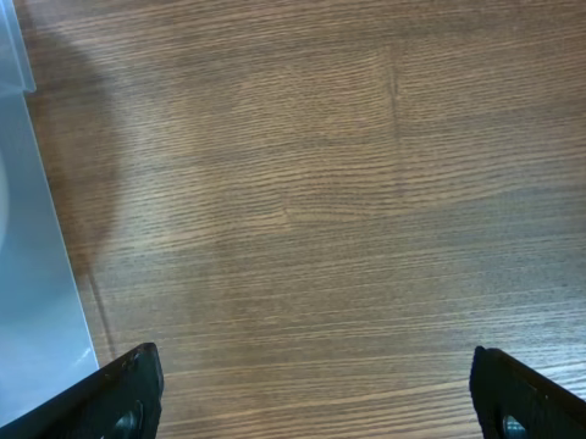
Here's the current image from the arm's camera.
### How far is the surface at x=507, y=332 to the surface at x=341, y=196? Tell me briefly.
It's about 14.1 centimeters.

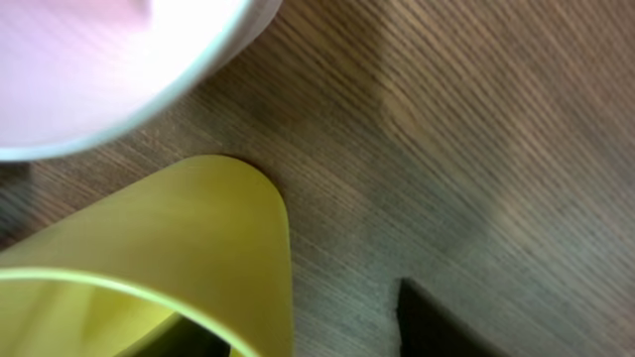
### How far is the surface at x=218, y=221 to the surface at x=43, y=176? Tell me briefly.
It's about 11.1 centimeters.

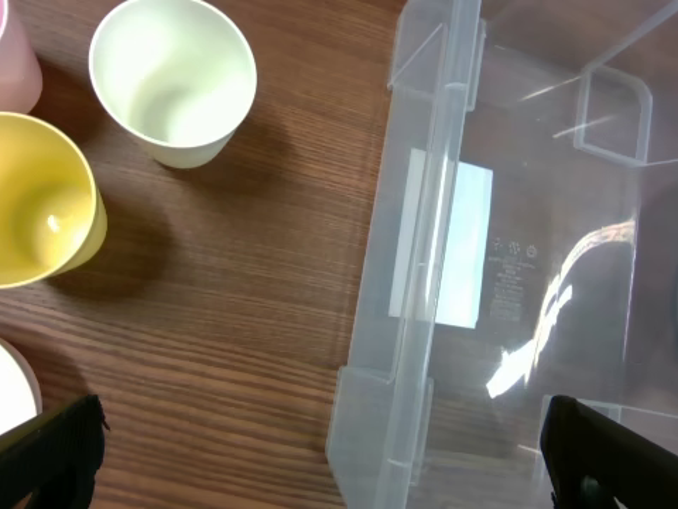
### How far is the surface at x=668, y=178 to the surface at x=459, y=324? Tell me briefly.
It's about 22.0 centimeters.

